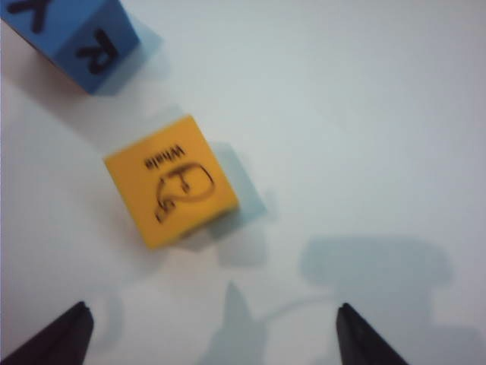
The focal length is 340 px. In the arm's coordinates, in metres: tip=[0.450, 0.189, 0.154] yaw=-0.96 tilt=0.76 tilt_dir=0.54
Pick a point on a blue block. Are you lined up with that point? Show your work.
Blue block: pixel (86, 36)
Spot straight below the gripper: (222, 281)
Gap right in the picture ~ -0.078 m
Gap up in the picture ~ 0.133 m
Picture right, in the arm's axes = (cos(yaw), sin(yaw)) = (cos(-0.96), sin(-0.96)) = (0.574, -0.819)
Picture up, in the arm's axes = (-sin(yaw), cos(yaw)) = (0.819, 0.574)
Move = gap right * picture right + gap up * picture up = -0.078 * (0.574, -0.819) + 0.133 * (0.819, 0.574) = (0.064, 0.140) m
Target = tip + move = (0.450, 0.189) + (0.064, 0.140) = (0.514, 0.329) m
Length of the move = sqrt(0.064**2 + 0.140**2) = 0.154 m
Lined up (within 0.02 m)? 0.154 >= 0.02, so no
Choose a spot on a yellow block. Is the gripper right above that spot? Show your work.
Yellow block: pixel (172, 184)
Spot straight below the gripper: (222, 281)
Gap right in the picture ~ -0.026 m
Gap up in the picture ~ 0.050 m
Picture right, in the arm's axes = (cos(yaw), sin(yaw)) = (cos(-0.96), sin(-0.96)) = (0.574, -0.819)
Picture up, in the arm's axes = (-sin(yaw), cos(yaw)) = (0.819, 0.574)
Move = gap right * picture right + gap up * picture up = -0.026 * (0.574, -0.819) + 0.050 * (0.819, 0.574) = (0.026, 0.050) m
Target = tip + move = (0.450, 0.189) + (0.026, 0.050) = (0.476, 0.239) m
Length of the move = sqrt(0.026**2 + 0.050**2) = 0.056 m
Lined up (within 0.02 m)? 0.056 >= 0.02, so no
